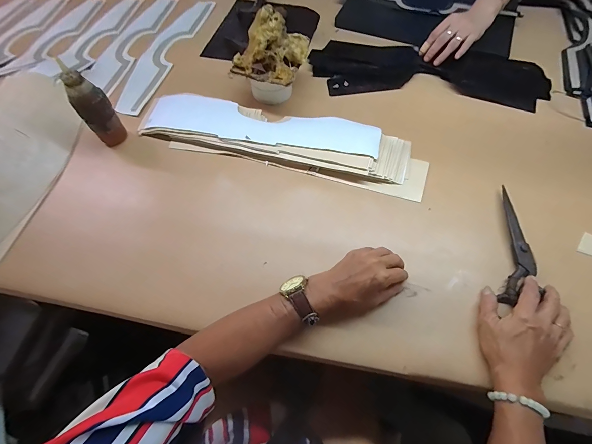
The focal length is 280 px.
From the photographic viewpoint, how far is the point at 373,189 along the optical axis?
488 millimetres

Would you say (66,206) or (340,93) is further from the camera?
(340,93)

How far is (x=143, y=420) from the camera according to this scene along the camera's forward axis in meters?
0.243

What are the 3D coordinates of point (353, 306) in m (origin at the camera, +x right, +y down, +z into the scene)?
(0.073, 0.107, 0.363)

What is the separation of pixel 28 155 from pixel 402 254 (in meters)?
0.630

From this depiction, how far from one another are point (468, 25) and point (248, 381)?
2.681ft

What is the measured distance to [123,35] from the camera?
697mm

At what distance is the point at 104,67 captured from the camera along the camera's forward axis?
62.0cm

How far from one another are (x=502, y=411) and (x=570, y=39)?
2.748 feet

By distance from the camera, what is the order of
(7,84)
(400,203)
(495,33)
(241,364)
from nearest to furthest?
(241,364) < (400,203) < (7,84) < (495,33)

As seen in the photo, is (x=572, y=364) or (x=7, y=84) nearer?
(x=572, y=364)

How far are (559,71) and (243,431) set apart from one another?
0.924 m

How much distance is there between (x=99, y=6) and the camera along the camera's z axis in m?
0.768

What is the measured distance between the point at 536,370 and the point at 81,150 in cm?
76.1

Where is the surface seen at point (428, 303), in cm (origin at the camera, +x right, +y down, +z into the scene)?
(18.5, 11.3, 39.6)

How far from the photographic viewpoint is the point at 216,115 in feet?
1.782

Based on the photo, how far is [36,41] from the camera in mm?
703

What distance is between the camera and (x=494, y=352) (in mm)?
338

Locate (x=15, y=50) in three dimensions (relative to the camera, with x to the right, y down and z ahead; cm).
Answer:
(-68.9, -42.2, 70.0)

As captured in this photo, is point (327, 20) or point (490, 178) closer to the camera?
point (490, 178)

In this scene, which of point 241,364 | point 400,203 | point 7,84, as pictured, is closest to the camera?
point 241,364

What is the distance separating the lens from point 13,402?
1.939 feet

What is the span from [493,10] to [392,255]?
573 mm
